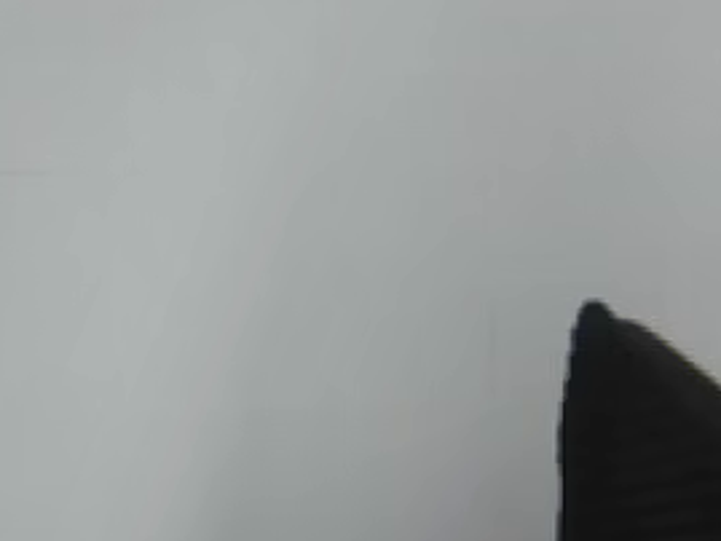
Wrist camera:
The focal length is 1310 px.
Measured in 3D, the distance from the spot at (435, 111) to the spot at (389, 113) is 0.014 m.
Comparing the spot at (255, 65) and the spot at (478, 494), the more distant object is the spot at (255, 65).
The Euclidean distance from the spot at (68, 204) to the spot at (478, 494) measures 0.140 m.
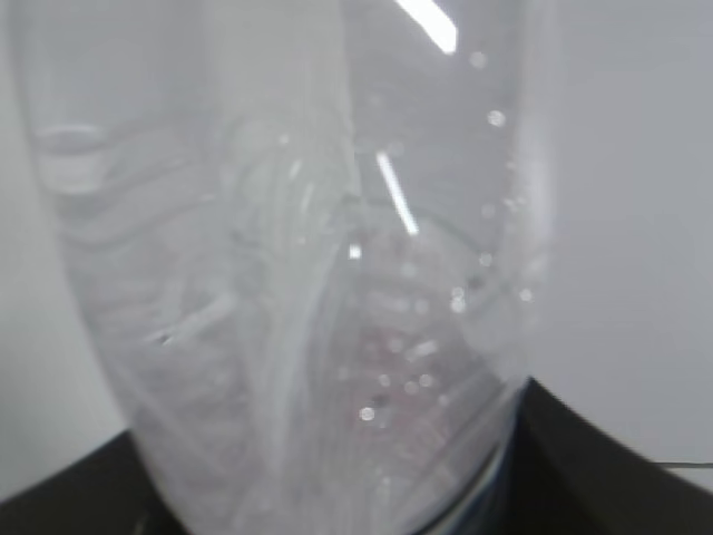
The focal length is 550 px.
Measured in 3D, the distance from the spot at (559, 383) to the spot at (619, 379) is 0.039 m.
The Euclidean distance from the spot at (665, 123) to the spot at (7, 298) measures 0.355 m.
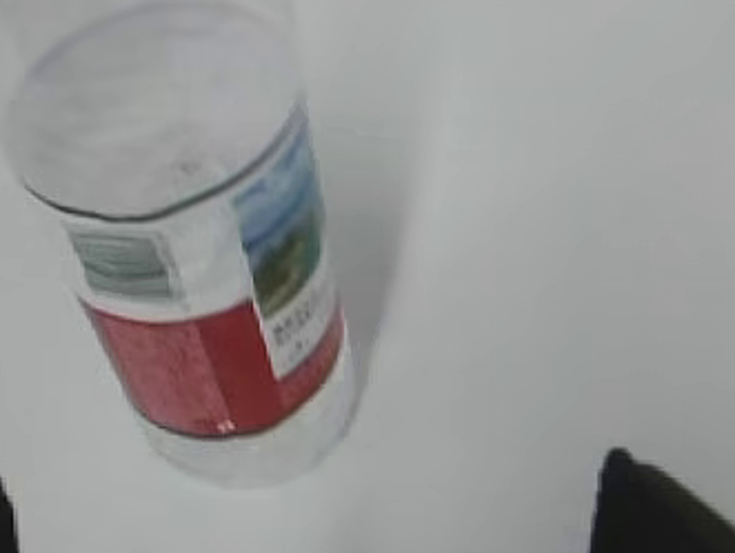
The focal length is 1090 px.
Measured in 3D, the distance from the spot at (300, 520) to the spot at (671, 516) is 0.201 m.
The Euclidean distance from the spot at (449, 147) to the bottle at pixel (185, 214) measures 0.190 m.
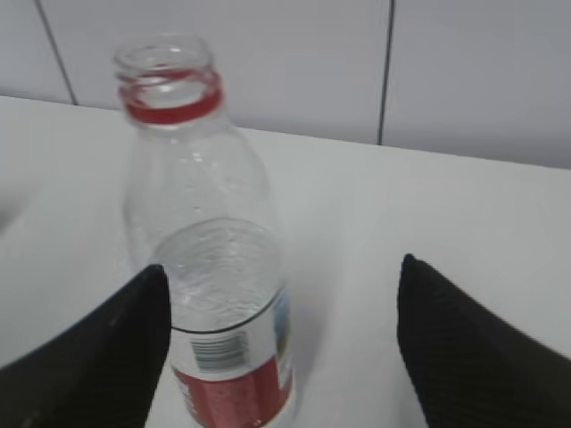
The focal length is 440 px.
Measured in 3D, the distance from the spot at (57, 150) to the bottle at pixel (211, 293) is 0.437 m.
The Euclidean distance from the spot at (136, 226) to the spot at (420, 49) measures 0.324 m.
